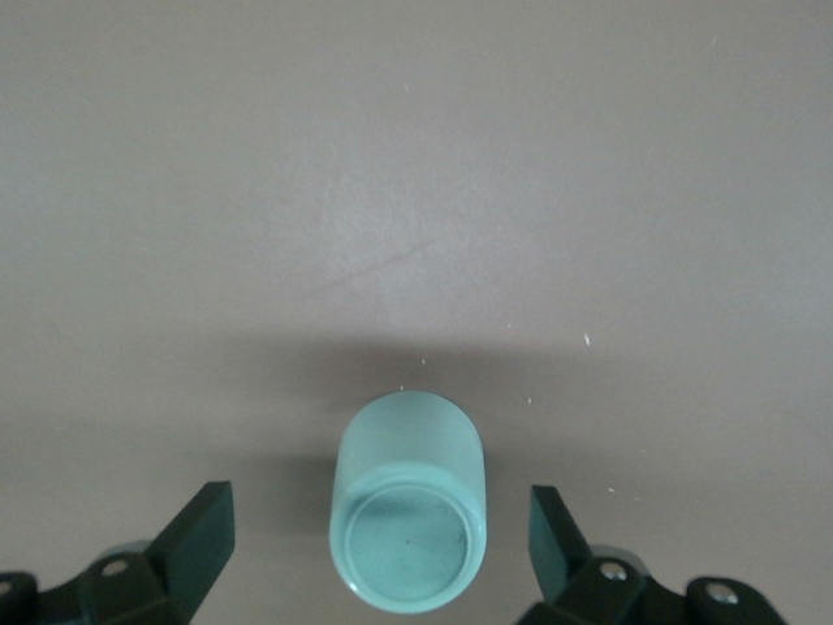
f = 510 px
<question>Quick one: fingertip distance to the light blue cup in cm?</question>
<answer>1.6 cm.</answer>
